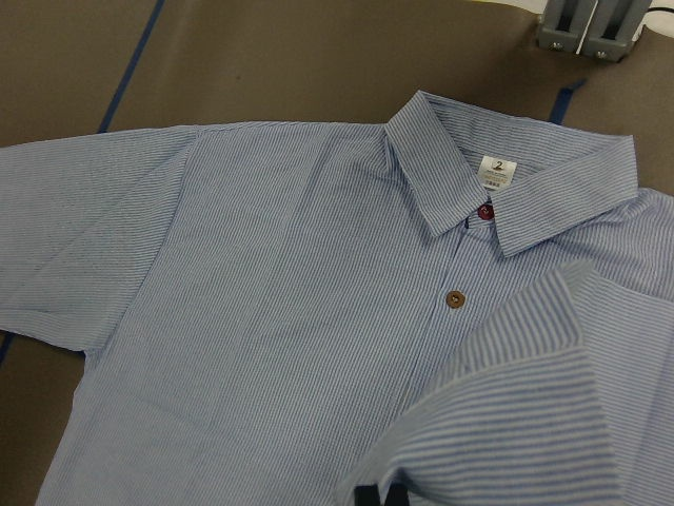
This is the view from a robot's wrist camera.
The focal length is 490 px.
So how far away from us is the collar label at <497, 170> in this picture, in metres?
The camera is 0.378 m from the collar label at <497, 170>.
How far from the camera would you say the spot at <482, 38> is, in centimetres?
Roughly 40.3 cm.
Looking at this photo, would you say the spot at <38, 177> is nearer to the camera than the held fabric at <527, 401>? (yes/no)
no
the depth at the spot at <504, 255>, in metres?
Its depth is about 0.357 m.
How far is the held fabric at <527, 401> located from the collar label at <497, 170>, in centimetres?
Approximately 25.4 cm.
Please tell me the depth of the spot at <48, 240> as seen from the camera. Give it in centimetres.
Roughly 46.9 cm.
